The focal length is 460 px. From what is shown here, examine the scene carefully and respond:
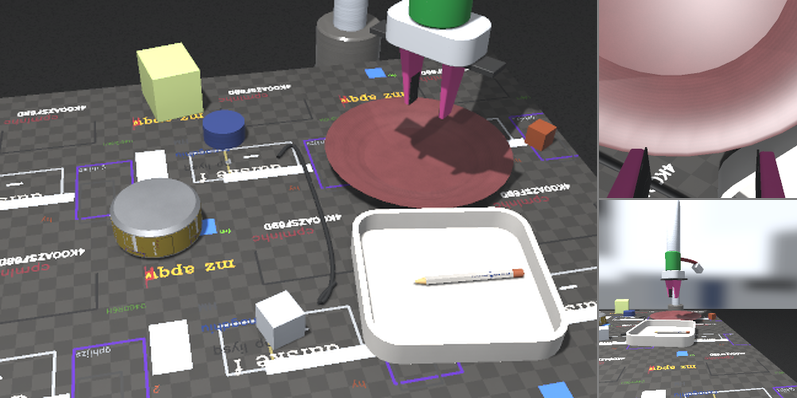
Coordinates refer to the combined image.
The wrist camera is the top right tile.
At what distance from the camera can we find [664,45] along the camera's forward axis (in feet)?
0.739

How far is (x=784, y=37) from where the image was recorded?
21.5cm

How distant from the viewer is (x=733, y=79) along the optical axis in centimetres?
23.1

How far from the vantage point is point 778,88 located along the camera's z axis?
8.94 inches

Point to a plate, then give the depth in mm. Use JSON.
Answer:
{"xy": [661, 1], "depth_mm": 210}

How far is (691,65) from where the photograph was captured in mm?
232

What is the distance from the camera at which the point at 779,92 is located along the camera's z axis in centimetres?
22.8

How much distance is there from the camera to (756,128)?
9.39 inches
